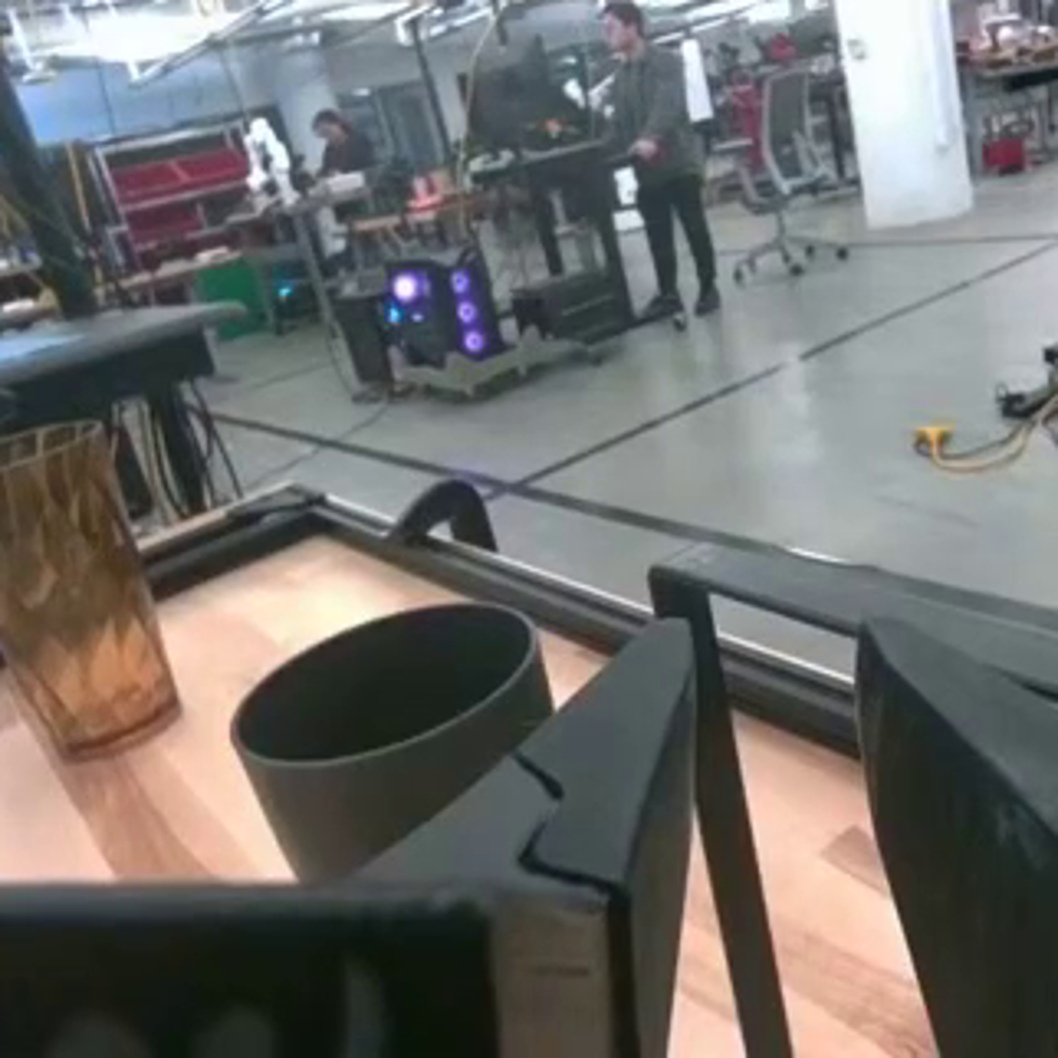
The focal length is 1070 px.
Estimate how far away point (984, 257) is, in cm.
520.3
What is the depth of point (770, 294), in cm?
552.6
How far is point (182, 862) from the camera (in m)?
0.44
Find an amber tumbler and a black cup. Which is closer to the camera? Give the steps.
Amber tumbler: at (21, 510), depth ≈ 49.4 cm
Black cup: at (415, 685), depth ≈ 30.5 cm
Compare the depths: 30.5 < 49.4
Answer: black cup
